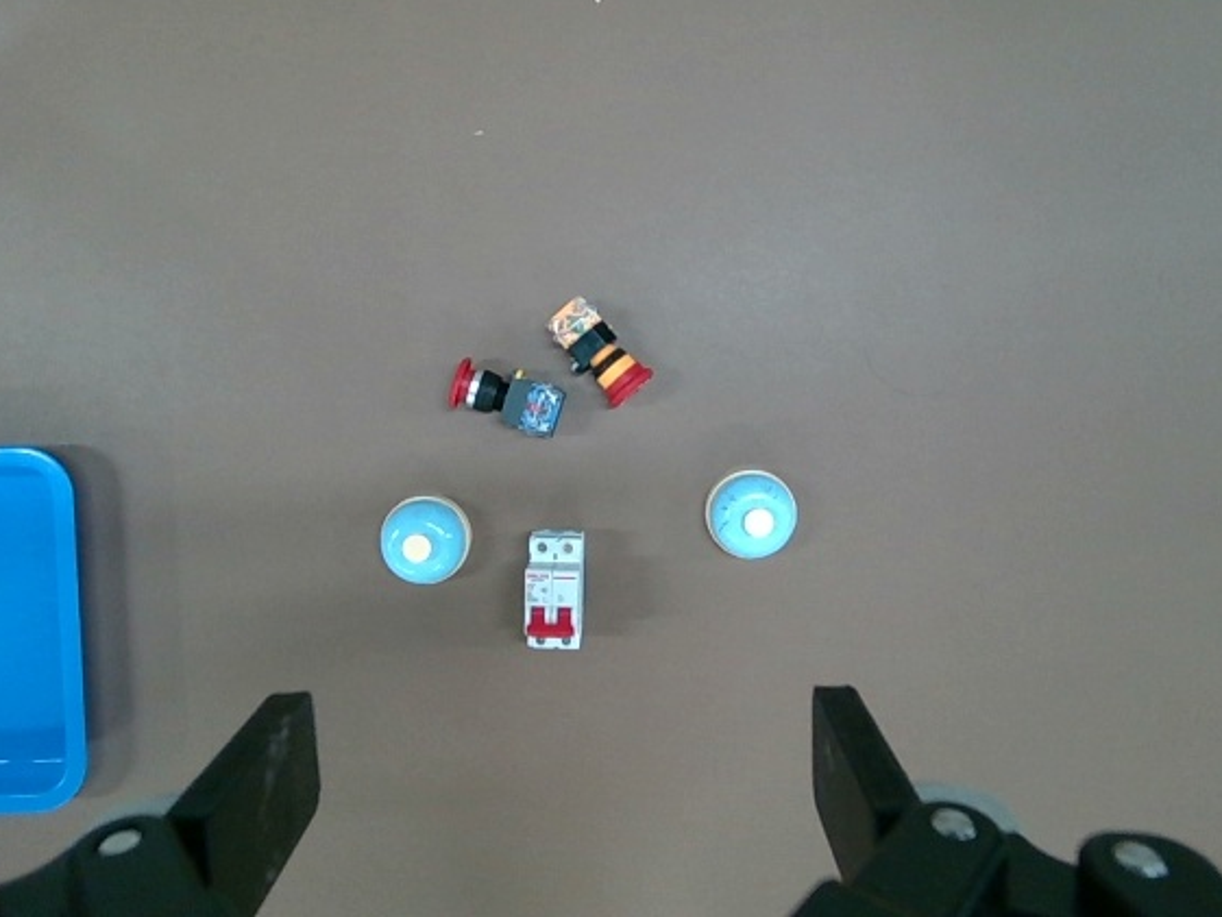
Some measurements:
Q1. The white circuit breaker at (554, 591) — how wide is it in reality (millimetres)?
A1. Around 37 millimetres across.

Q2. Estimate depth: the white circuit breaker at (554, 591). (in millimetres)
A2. Somewhere near 553 millimetres.

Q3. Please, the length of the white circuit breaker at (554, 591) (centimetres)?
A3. I make the white circuit breaker at (554, 591) about 7.6 centimetres.

